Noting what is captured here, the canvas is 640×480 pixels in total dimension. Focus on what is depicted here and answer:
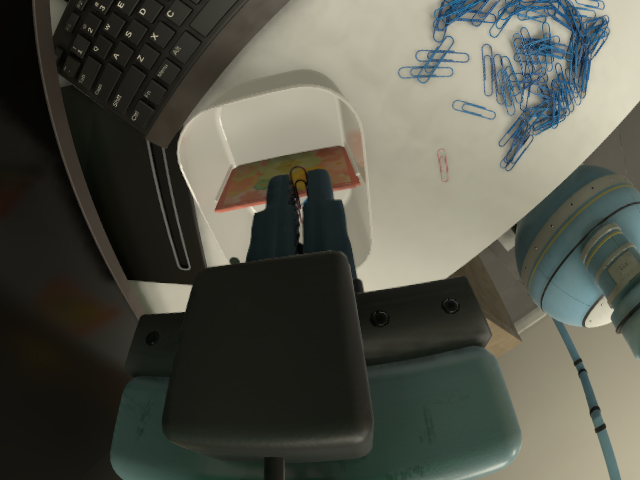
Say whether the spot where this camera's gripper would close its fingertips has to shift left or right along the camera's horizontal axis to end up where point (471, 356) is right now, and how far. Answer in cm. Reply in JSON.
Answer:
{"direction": "right", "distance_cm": 4.2}

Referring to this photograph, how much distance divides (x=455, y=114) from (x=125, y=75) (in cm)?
26.4

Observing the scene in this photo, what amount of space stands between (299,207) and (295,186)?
14 mm

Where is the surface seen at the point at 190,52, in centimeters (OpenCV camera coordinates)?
(-8.6, -12.4, 16.2)

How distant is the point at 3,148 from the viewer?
3.72 inches

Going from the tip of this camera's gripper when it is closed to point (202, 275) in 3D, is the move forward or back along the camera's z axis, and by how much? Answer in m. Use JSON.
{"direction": "back", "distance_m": 0.100}

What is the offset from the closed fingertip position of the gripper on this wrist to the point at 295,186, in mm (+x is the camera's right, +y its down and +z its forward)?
(-3, -4, -5)

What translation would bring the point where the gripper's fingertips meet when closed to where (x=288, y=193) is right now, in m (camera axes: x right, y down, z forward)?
(-0.005, 0.002, -0.020)

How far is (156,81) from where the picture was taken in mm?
172

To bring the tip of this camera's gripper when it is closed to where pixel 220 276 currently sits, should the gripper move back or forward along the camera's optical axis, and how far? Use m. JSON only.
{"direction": "back", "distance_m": 0.101}

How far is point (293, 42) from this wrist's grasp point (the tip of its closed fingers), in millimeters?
123

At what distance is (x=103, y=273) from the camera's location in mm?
219

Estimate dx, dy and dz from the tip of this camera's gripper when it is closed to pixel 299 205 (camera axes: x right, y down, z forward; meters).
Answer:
(-0.002, 0.005, 0.003)

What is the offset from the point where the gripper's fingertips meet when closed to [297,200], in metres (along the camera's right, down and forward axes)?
(-0.003, 0.003, 0.001)

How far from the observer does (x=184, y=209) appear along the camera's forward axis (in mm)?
267

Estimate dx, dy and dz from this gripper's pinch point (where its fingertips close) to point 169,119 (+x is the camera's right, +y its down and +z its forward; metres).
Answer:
(-0.106, -0.069, 0.044)

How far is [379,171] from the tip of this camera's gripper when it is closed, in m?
0.131

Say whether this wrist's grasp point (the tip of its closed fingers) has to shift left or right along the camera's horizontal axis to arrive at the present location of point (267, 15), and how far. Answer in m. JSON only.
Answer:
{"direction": "left", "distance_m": 0.026}

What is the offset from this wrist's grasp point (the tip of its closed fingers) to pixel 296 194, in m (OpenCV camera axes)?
(-0.003, 0.000, -0.001)
